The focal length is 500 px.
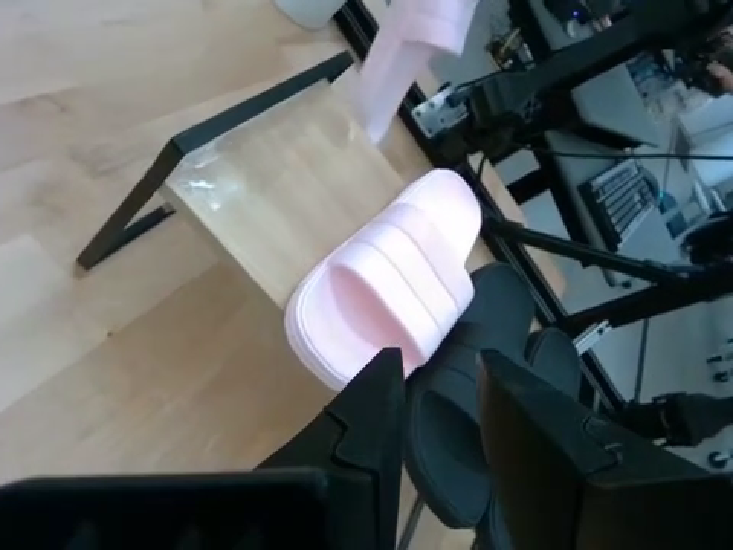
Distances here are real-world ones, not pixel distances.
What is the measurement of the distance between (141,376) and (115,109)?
242 mm

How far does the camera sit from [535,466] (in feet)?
0.237

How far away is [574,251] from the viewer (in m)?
0.747

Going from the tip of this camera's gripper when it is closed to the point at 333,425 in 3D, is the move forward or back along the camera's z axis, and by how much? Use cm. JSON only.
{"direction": "back", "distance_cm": 3.8}

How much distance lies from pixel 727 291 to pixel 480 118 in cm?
43.2

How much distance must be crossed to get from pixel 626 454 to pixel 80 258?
41.2 cm

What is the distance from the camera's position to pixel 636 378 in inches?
115.19

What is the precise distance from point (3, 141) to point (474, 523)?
0.439 meters

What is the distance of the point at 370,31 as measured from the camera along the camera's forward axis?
2.422 ft

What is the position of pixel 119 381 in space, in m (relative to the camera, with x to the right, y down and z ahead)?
(-0.184, 0.080, 0.378)

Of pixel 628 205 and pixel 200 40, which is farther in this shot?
pixel 628 205

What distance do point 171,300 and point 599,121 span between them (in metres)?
0.973

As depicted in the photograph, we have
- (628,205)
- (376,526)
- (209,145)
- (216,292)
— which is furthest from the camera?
(628,205)

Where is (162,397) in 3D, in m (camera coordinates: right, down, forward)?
(-0.159, 0.096, 0.394)

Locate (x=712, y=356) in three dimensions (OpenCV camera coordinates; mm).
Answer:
(2896, 684, 3927)

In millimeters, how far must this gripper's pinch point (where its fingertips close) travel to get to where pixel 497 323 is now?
284

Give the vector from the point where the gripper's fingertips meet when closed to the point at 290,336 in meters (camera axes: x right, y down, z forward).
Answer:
(-0.061, 0.017, 0.188)

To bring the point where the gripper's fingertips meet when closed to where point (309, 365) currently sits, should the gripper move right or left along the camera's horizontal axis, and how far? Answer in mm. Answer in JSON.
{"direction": "left", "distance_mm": 50}

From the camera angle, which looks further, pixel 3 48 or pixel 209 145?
pixel 3 48

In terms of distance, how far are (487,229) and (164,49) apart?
526 mm

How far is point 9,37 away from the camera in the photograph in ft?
1.359

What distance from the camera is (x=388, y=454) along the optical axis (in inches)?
2.72

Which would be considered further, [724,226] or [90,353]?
[724,226]

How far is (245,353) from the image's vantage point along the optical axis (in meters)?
0.454

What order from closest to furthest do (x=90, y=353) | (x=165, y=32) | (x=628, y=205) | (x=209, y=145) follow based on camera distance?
(x=209, y=145) → (x=90, y=353) → (x=165, y=32) → (x=628, y=205)

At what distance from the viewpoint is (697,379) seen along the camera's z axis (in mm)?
3633

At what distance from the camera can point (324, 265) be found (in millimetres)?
324
